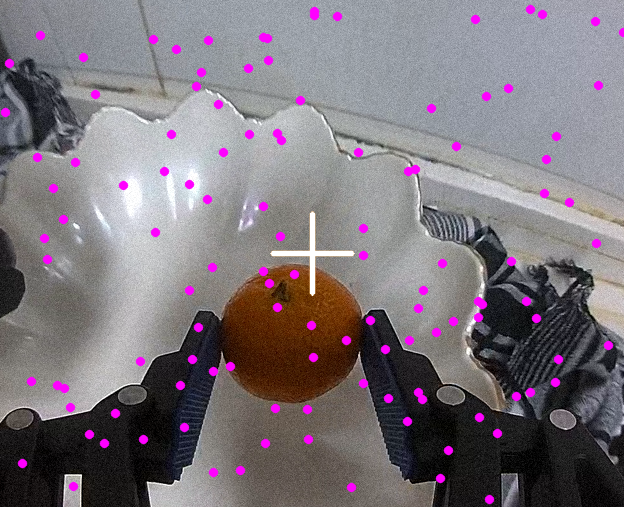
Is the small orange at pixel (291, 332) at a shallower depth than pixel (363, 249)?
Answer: yep
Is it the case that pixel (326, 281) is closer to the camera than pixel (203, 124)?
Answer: yep
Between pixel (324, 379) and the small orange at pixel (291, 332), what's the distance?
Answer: Somewhere around 1.8 centimeters.
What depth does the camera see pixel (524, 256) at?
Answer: Roughly 23.1 centimeters.
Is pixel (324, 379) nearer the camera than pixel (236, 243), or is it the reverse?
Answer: Pixel (324, 379) is closer.
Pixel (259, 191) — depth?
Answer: That's 22.5 centimeters.
